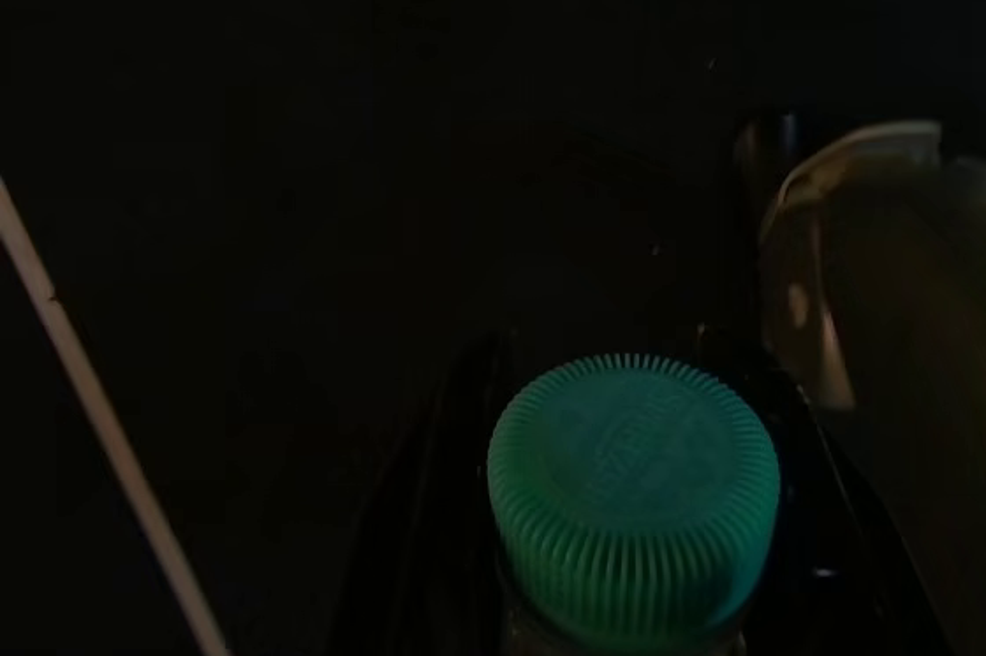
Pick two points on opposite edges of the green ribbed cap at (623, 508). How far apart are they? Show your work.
True span ~ 2.7 cm
Endpoints: (493, 508), (775, 508)
Span in the image = 775 - 493 = 282 px
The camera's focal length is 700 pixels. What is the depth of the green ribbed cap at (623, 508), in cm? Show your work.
Depth = focal length * true span / span in the image = 700 * 2.7 / 282 = 6.7 cm
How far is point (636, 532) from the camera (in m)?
0.064
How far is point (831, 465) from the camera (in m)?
0.074
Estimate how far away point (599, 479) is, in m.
0.068
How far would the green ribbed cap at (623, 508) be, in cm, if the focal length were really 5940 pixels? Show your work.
Depth = focal length * true span / span in the image = 5940 * 2.7 / 282 = 56.9 cm
